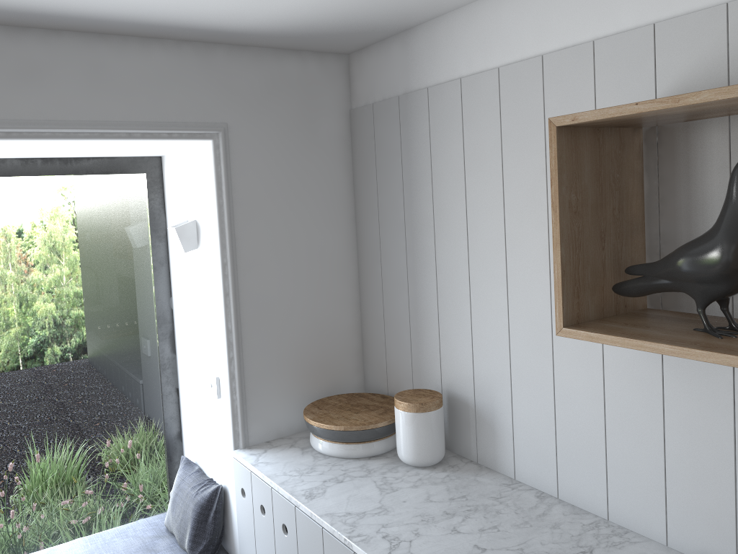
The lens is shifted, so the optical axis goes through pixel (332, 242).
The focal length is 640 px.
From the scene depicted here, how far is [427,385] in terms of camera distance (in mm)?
2178

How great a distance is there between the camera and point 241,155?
2.21 meters

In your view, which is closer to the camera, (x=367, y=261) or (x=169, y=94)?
(x=169, y=94)

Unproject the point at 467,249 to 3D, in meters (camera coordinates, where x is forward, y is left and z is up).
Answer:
(1.96, -0.42, -0.02)

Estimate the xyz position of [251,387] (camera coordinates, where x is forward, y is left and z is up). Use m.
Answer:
(2.25, 0.29, -0.51)

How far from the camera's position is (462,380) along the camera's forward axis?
2.03 m

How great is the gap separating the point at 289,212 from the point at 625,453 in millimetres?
1318

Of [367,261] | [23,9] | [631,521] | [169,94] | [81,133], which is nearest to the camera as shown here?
[631,521]

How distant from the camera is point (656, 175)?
1.42m

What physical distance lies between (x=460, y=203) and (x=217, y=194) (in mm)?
820

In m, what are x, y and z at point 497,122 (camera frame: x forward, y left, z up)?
(1.81, -0.47, 0.34)

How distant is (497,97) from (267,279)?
3.29 ft

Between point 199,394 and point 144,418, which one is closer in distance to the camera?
point 199,394

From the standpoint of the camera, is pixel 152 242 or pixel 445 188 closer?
pixel 445 188

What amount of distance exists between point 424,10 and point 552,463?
1355 millimetres

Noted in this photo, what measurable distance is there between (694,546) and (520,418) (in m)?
0.52

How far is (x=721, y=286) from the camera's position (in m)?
1.15

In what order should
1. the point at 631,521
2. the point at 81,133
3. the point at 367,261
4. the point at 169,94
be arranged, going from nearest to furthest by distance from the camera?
the point at 631,521
the point at 81,133
the point at 169,94
the point at 367,261

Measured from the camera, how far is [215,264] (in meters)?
2.24

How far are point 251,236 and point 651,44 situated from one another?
136 cm

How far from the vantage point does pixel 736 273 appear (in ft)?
3.69

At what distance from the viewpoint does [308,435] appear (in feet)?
7.63

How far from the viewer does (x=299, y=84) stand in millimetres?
2326
